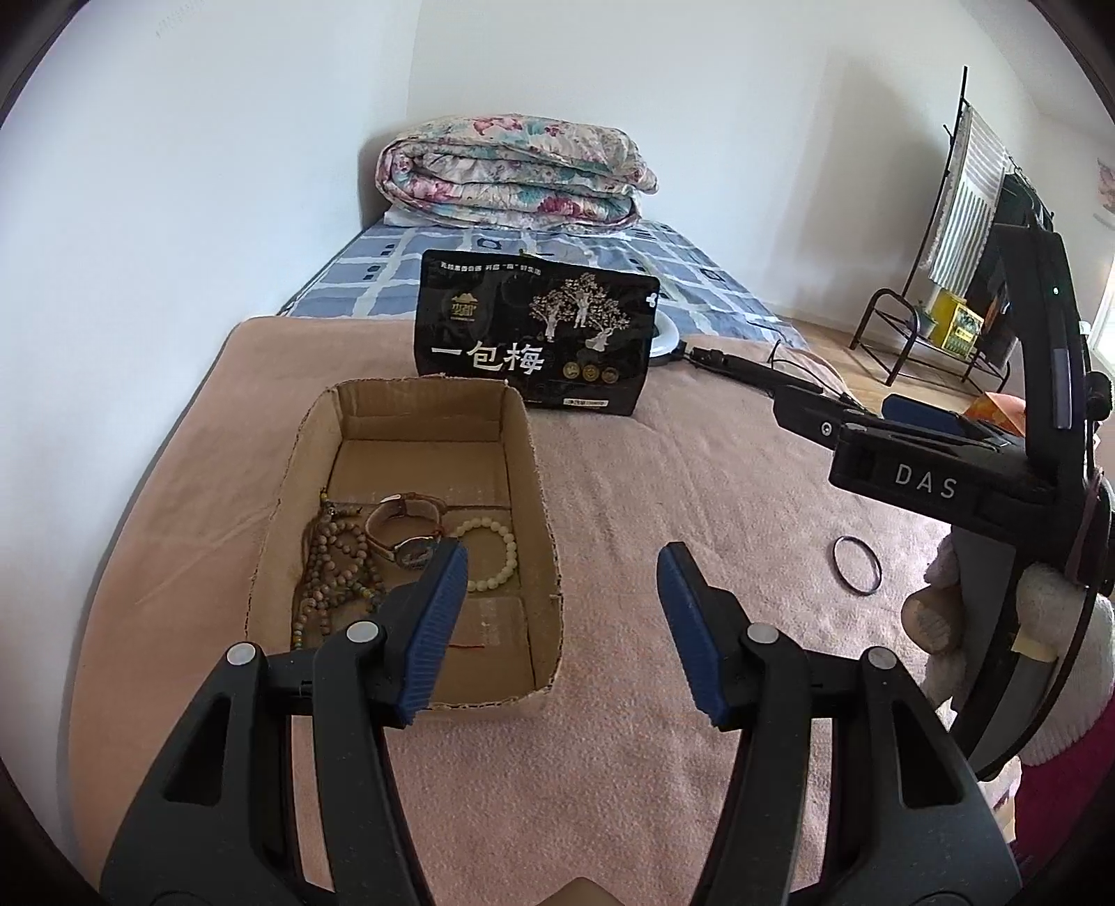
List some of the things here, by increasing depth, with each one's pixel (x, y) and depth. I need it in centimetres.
- brown bead necklace: [339, 571]; 25.1 cm
- wristwatch: [412, 553]; 27.4 cm
- cardboard box: [467, 444]; 38.5 cm
- black snack bag: [562, 334]; 41.7 cm
- folded floral quilt: [511, 171]; 95.0 cm

